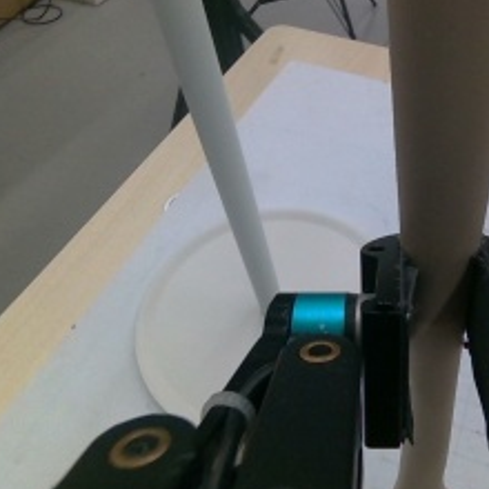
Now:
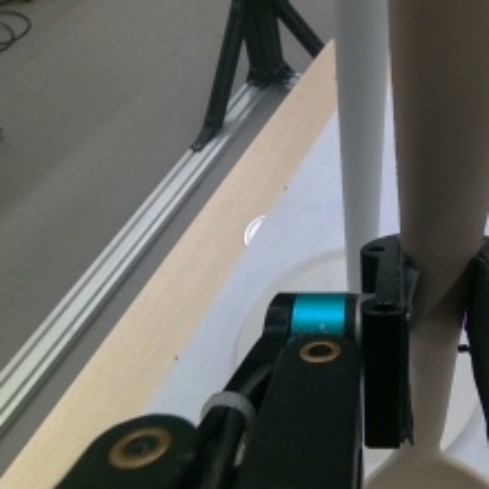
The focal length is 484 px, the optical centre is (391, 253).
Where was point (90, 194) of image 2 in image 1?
[50, 211]
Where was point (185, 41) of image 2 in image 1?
[153, 62]
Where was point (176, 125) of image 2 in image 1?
[141, 142]
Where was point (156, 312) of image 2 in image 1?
[61, 284]
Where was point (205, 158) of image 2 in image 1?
hidden
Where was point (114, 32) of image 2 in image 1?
[82, 56]
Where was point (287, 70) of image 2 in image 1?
hidden
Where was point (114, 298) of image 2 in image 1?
hidden
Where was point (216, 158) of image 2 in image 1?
hidden
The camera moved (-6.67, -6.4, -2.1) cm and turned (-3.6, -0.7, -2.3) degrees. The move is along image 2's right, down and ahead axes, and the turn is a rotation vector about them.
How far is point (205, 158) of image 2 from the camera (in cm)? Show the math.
Same point in image 1: hidden, so can't triangulate
Depth: about 131.3 cm
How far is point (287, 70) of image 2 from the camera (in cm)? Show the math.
Same point in image 1: hidden, so can't triangulate
Depth: about 148.1 cm
